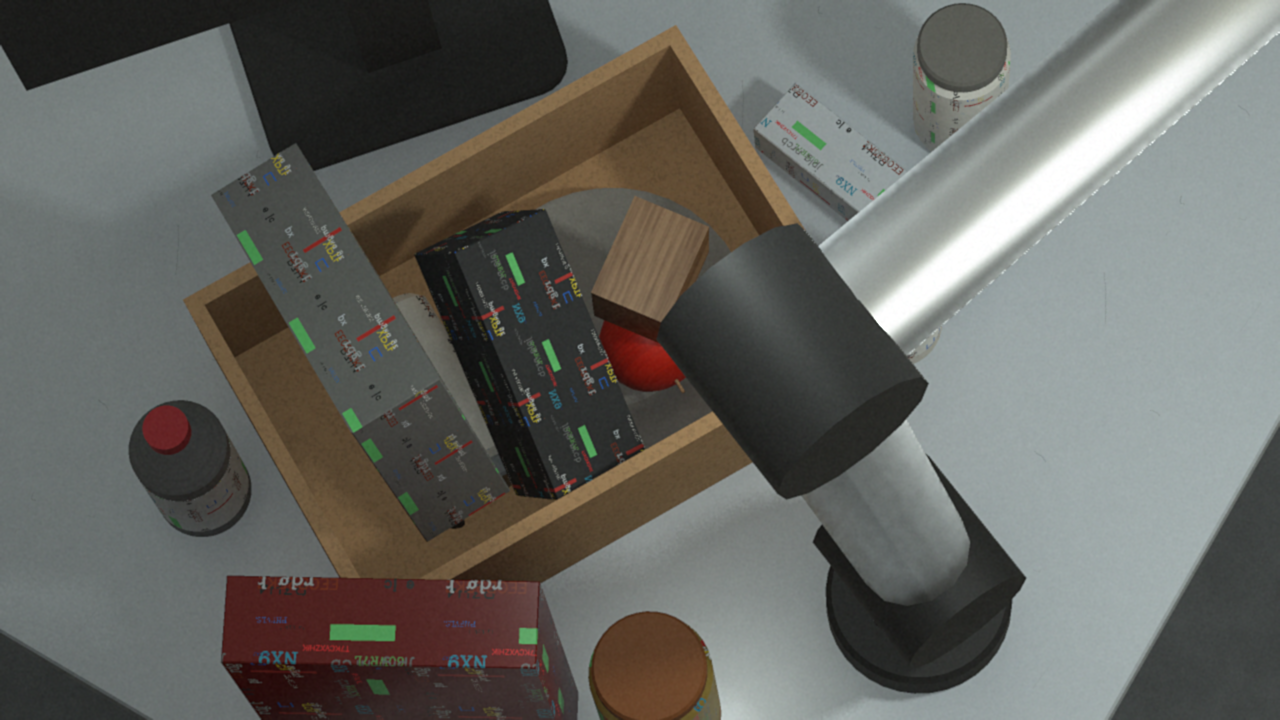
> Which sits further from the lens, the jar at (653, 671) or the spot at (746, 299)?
jar at (653, 671)
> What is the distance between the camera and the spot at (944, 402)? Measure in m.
2.73
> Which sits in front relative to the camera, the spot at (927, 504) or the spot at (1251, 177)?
spot at (927, 504)
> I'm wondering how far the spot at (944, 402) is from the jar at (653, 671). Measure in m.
0.32
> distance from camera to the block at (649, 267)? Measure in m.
2.62
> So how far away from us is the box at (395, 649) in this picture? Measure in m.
2.40
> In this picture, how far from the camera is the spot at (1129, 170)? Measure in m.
2.78
